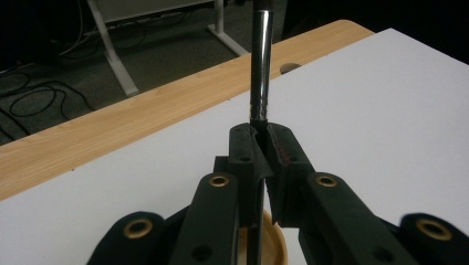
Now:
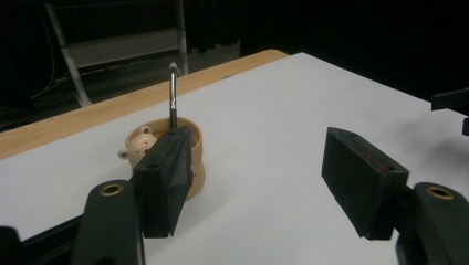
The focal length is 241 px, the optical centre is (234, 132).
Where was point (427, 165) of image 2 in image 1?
out of view
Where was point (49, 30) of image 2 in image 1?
out of view
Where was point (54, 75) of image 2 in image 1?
[83, 30]
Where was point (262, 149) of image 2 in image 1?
hidden
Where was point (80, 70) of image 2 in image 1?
[108, 24]
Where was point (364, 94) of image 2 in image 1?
out of view
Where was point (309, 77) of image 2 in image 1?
[407, 74]
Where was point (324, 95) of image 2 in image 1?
[436, 108]
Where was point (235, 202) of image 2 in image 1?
out of view
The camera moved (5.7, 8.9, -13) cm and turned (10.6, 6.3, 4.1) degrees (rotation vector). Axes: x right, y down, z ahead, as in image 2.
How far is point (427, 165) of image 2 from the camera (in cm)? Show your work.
In image 1: out of view, so can't triangulate
Depth ~ 35.3 cm
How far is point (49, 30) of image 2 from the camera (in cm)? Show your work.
In image 1: out of view, so can't triangulate
Depth ~ 150.2 cm
